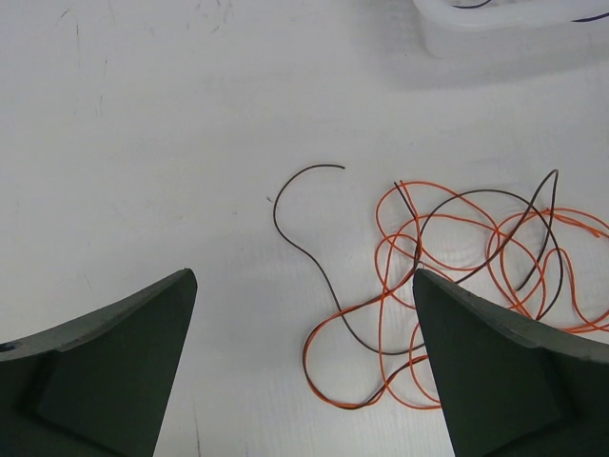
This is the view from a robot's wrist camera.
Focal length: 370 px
Question: I'd like to know which is nearer the camera: the spot at (184, 78) or the spot at (39, 396). Format: JSON
Answer: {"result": "spot at (39, 396)"}

Question: What depth does the camera see the spot at (407, 69) at, in m? No need to be exact. Format: JSON
Answer: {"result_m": 0.34}

Question: how far apart the spot at (280, 327) and the spot at (331, 52)
Measure in m. No need to be exact. Format: JSON
Answer: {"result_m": 0.26}

Question: Can you estimate how far the spot at (407, 69) is from the spot at (423, 313), in m? No need to be exact. Format: JSON
Answer: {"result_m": 0.27}

Question: closer one? the spot at (423, 313) / the spot at (331, 52)
Format: JSON
Answer: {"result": "spot at (423, 313)"}

Question: Give the depth of the spot at (36, 127) relative to the camera. Measure in m. No need to be exact. Format: JSON
Answer: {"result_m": 0.37}

Question: Estimate the distance that separates the spot at (36, 127) and the spot at (39, 396). Measure in m. No need to be exact. Format: JSON
Answer: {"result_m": 0.40}

Question: Tell me the distance between the camera and the spot at (280, 327). Measure in m. No need to be exact. Format: JSON
Answer: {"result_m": 0.32}

